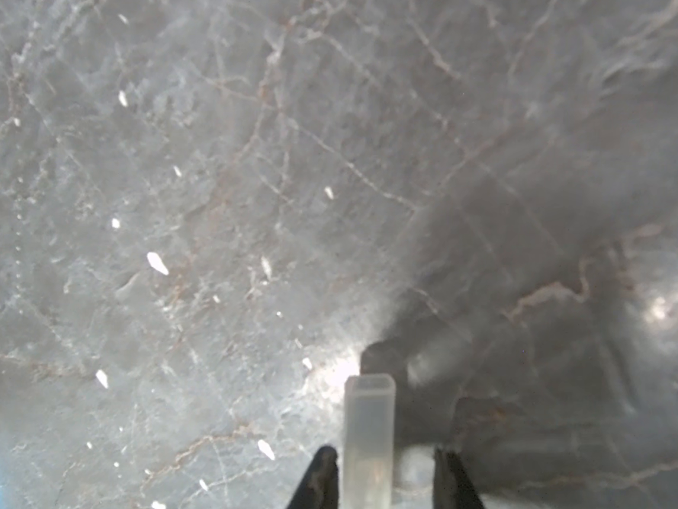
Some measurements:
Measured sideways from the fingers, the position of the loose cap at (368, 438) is 0.006 m left.
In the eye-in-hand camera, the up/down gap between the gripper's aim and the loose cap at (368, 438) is 0.003 m up.
